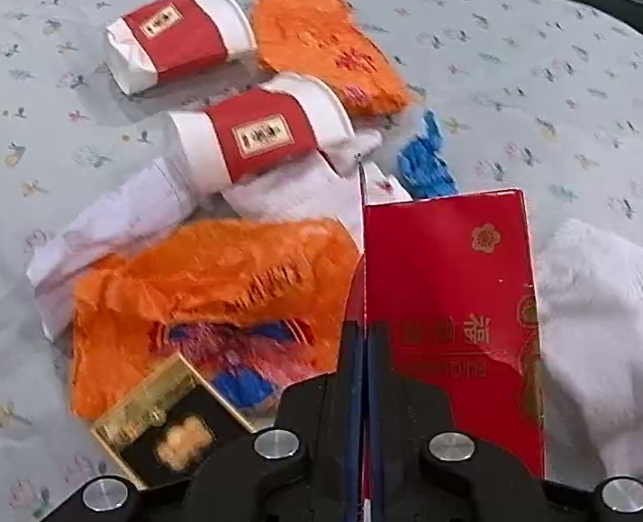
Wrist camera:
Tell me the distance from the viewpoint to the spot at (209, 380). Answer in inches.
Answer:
~9.7 in.
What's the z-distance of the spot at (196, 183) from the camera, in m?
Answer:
~0.279 m.
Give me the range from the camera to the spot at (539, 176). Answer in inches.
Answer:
~13.6 in.
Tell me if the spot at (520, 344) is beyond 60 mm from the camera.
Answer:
Yes.
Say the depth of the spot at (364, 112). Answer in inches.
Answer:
~13.6 in.
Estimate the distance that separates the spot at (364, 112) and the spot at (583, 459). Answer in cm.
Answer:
~24.3 cm.
